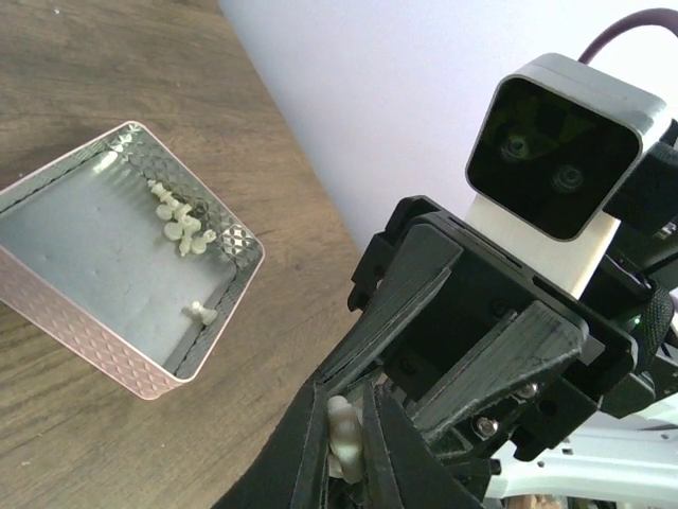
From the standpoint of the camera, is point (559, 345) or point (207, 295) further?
point (207, 295)

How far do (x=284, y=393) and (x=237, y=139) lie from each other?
331 millimetres

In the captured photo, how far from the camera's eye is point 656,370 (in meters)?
0.223

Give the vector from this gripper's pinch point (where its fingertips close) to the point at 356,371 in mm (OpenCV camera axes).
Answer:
(3, -4, 16)

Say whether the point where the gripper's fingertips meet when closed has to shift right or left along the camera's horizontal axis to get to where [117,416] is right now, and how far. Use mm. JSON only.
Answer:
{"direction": "left", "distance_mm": 163}

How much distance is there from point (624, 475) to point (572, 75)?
0.354 m

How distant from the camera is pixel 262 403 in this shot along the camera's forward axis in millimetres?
398

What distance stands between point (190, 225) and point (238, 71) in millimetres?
340

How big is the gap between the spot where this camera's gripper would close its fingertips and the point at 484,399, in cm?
3.9

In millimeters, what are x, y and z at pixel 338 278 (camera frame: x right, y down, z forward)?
(-7, 29, 593)

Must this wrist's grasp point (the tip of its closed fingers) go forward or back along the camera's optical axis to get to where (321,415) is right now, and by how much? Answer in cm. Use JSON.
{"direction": "back", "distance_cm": 1.7}

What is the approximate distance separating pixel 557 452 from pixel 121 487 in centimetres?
34.1

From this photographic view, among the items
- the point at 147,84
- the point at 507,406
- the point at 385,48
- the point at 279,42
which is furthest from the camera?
the point at 279,42

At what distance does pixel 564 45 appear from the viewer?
20.98 inches

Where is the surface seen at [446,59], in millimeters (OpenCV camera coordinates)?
(150, -287, 598)

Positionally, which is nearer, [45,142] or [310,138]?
[45,142]

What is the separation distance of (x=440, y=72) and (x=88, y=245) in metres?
0.514

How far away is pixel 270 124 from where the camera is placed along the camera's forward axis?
63.1 cm

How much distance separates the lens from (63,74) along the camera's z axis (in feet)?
1.259

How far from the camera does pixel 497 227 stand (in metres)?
0.163

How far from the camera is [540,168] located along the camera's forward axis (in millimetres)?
124

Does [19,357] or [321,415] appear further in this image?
[19,357]

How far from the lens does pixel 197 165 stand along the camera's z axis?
0.470 meters

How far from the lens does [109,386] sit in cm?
30.0

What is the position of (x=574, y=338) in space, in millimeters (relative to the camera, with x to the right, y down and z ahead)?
(71, 25, 125)

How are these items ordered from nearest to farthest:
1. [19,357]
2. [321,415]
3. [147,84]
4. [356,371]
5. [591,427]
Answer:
[321,415] < [356,371] < [19,357] < [591,427] < [147,84]

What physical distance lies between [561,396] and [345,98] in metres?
0.616
